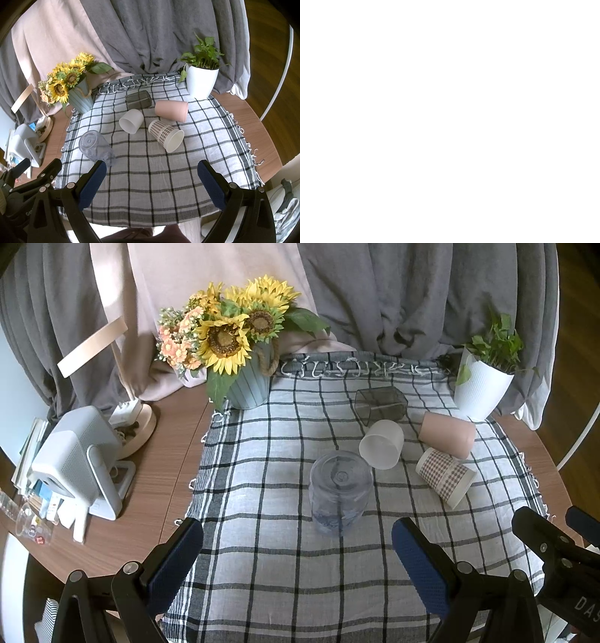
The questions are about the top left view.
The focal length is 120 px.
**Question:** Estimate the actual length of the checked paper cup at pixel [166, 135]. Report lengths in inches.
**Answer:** Approx. 4.2 inches.

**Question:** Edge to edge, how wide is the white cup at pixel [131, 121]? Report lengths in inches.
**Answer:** Approx. 2.6 inches.

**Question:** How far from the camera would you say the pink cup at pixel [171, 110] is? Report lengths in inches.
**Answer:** Approx. 14.4 inches.

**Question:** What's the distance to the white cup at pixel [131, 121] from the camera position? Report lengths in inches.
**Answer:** Approx. 13.5 inches.

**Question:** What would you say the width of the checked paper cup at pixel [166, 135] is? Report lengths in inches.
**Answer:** Approx. 2.3 inches.

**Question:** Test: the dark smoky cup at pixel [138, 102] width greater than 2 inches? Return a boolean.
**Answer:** True

